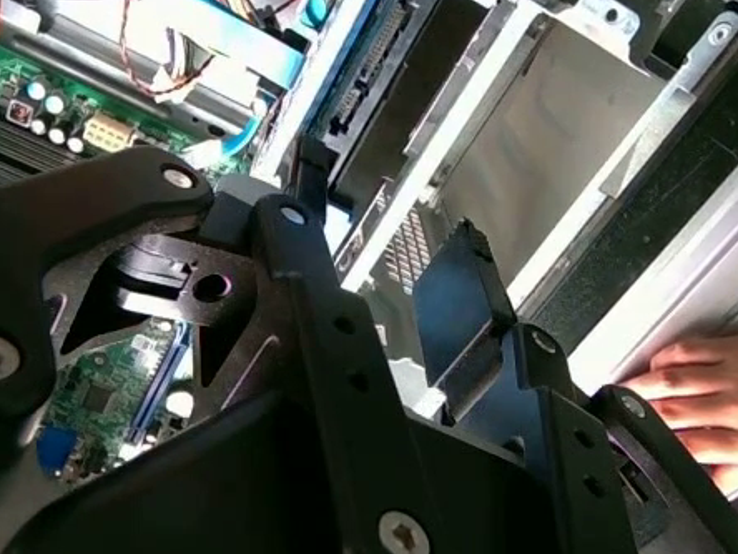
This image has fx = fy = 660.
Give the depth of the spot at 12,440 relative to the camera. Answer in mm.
63 millimetres
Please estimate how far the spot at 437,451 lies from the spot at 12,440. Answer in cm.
5.1 centimetres
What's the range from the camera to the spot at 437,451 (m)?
0.087 metres
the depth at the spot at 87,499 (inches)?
2.4 inches
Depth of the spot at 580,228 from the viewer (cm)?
18.4 centimetres
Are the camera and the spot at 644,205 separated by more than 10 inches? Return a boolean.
false
